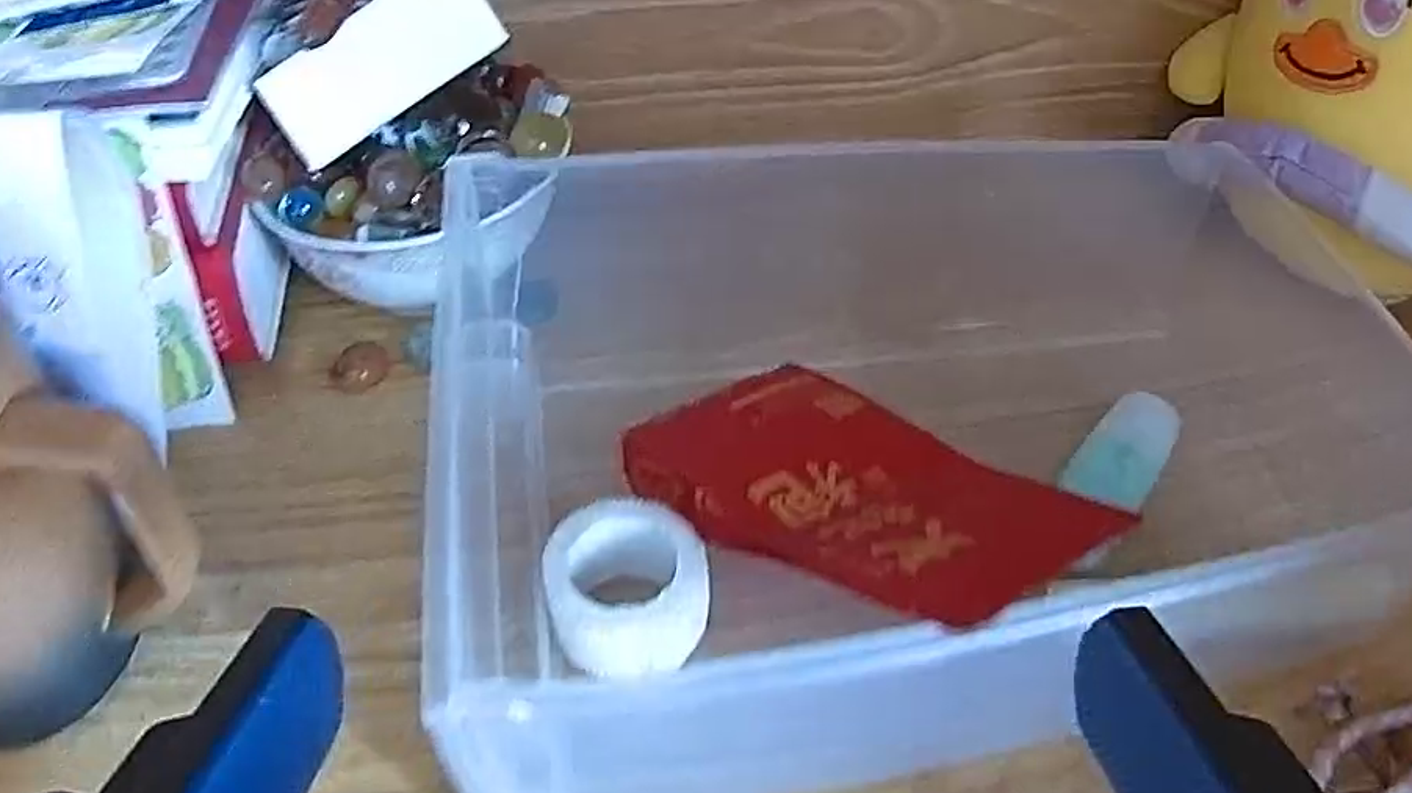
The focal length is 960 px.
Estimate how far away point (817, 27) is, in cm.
36.7
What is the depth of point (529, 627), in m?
0.232
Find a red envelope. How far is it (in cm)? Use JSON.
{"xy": [869, 495], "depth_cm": 21.2}
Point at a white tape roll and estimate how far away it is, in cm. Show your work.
Pixel: (626, 588)
Edges: (545, 597), (710, 578)
Size in pixels = √((710 − 545)² + (597 − 578)²) = 166 px
True size ≈ 3.8 cm
Depth = focal length × true size / size in pixels = 960 × 3.8 / 166 = 22.0 cm
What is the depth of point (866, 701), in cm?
16.2
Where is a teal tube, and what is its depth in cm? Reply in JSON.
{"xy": [1123, 448], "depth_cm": 26.3}
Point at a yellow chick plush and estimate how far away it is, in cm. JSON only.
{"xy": [1393, 80], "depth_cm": 27.6}
